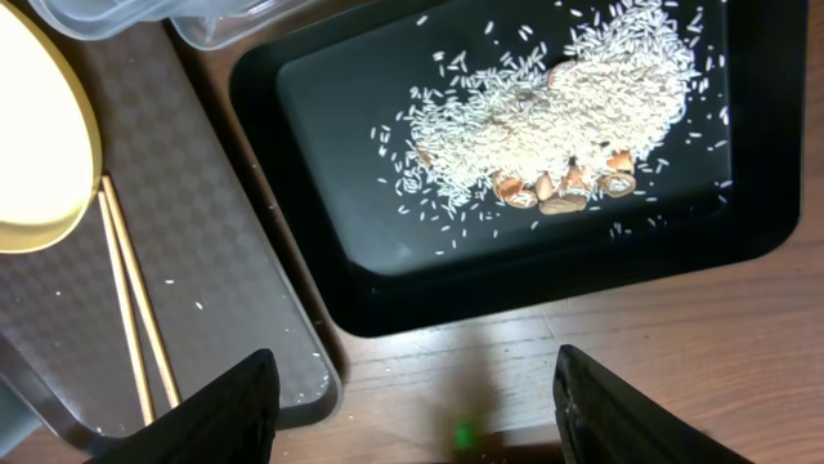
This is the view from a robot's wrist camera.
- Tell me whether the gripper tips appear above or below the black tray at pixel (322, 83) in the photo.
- below
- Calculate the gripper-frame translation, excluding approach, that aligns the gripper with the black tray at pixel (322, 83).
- left: 5.3 cm, then up: 4.7 cm
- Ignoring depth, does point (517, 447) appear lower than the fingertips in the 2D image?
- yes
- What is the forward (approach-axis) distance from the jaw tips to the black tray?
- 19.4 cm
